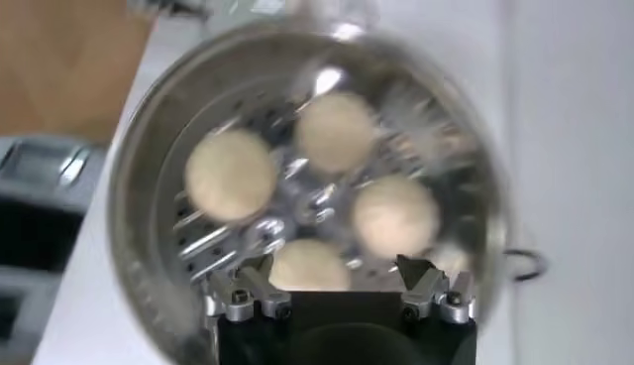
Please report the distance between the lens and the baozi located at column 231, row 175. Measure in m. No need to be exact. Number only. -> 0.26
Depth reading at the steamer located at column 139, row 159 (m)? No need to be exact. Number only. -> 0.23
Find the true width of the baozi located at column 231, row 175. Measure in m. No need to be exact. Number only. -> 0.08
